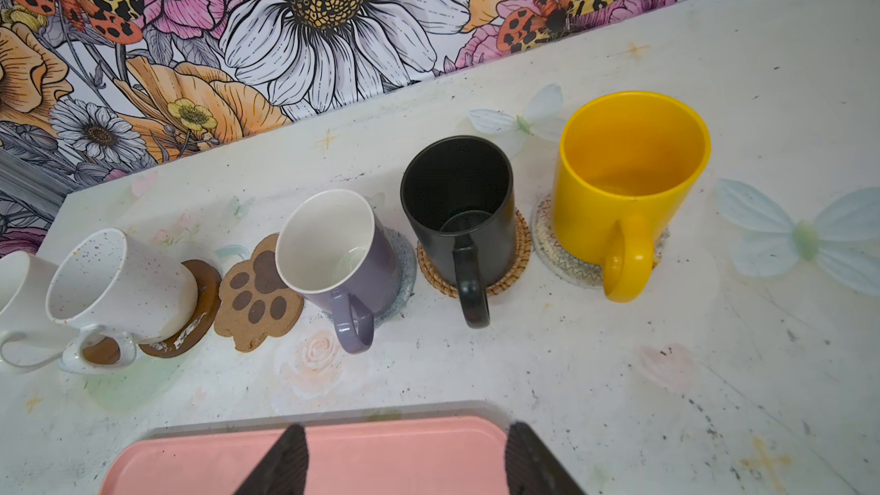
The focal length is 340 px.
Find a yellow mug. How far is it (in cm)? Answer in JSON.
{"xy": [634, 147], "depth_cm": 25.3}
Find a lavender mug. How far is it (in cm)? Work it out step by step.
Position in the image: (360, 291)
Edges: (308, 300), (383, 232)
Size in pixels = sqrt((383 - 308)^2 + (300 - 232)^2) = 101 px
True size: about 7.3 cm
Depth = focal length * true size / size in pixels = 340 * 7.3 / 101 = 24.6 cm
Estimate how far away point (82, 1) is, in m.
0.393
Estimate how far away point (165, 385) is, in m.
0.366
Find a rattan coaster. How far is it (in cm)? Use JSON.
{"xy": [522, 258], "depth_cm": 30.5}
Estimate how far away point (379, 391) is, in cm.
29.6
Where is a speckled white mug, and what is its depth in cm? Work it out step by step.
Position in the image: (123, 294)
Edges: (76, 246), (142, 343)
Size in pixels = sqrt((142 - 76)^2 + (343 - 246)^2) = 117 px
True size: about 11.2 cm
Depth = focal length * true size / size in pixels = 340 * 11.2 / 117 = 32.5 cm
